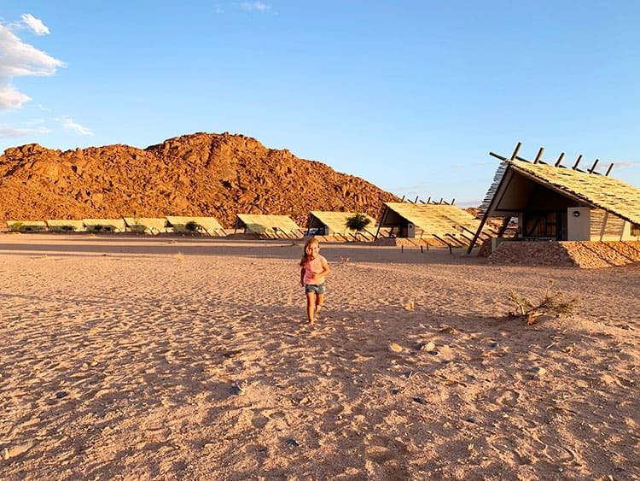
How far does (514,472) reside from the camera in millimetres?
2691

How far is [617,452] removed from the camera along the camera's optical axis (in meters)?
2.91

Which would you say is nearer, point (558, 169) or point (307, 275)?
point (307, 275)

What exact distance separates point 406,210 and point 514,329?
1121 inches

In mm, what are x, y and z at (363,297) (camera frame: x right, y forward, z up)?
(858, 9258, -1117)

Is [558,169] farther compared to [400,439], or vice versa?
[558,169]

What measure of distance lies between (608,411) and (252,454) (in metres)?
2.63

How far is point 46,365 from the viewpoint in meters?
4.81

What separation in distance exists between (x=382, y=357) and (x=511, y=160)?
50.4 ft

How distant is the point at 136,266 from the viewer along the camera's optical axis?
16750 mm

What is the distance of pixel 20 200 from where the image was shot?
246 ft

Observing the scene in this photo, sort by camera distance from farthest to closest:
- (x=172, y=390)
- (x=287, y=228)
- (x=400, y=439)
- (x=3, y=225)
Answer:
(x=3, y=225), (x=287, y=228), (x=172, y=390), (x=400, y=439)

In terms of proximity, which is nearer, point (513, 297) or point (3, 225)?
point (513, 297)

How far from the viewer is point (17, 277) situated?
13156 millimetres

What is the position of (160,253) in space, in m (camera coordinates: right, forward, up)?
(-8.14, 24.11, -0.65)

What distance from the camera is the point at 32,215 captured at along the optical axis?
7262 centimetres

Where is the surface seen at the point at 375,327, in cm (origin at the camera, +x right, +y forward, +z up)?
(76, 646, -119)

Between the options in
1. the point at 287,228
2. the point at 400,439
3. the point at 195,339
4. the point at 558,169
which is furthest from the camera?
the point at 287,228

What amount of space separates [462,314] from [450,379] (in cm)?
316

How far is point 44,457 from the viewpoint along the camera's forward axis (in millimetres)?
2887

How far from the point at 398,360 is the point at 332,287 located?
6.01 meters

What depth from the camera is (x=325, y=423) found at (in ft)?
11.0

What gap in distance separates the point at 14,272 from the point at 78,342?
35.0 feet
